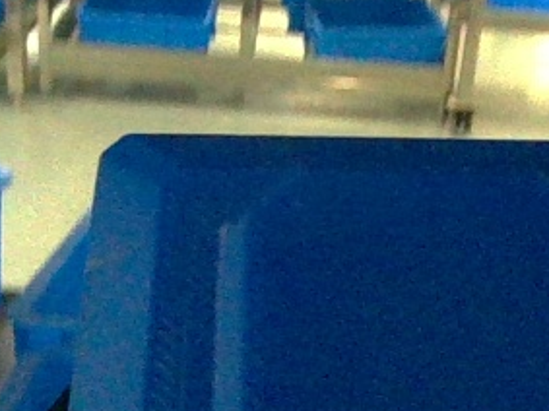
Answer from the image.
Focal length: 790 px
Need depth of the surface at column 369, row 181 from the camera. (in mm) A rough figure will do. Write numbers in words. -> sixty-six millimetres
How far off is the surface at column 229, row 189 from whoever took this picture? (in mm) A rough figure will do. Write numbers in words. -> sixty-four millimetres
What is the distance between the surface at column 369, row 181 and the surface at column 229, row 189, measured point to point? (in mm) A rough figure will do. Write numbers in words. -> twelve millimetres
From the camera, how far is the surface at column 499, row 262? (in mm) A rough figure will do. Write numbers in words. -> sixty-five millimetres
